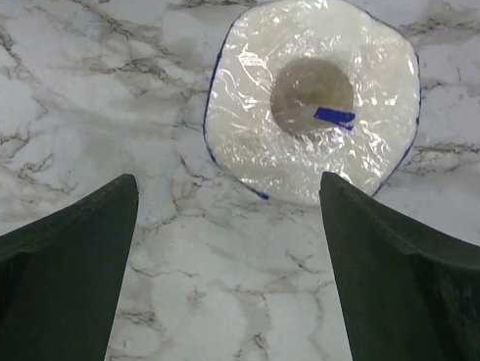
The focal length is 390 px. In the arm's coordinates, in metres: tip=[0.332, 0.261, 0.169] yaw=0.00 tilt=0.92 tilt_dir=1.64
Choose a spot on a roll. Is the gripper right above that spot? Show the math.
Roll: pixel (314, 85)
Going straight down, the gripper lands at: (236, 175)
Offset right in the image ≈ 0.039 m
Offset up in the image ≈ 0.044 m
Image right, in the arm's axes = (cos(yaw), sin(yaw)) = (cos(0.00), sin(0.00)) = (1.000, 0.000)
Image up, in the arm's axes = (-sin(yaw), cos(yaw)) = (0.000, 1.000)
Move = offset right · image right + offset up · image up = 0.039 · (1.000, 0.000) + 0.044 · (0.000, 1.000) = (0.039, 0.044) m
Target = tip + move = (0.332, 0.261) + (0.039, 0.044) = (0.371, 0.305) m
Length of the move = √(0.039² + 0.044²) = 0.059 m
Lined up (within 0.02 m)? 0.059 ≥ 0.02, so no
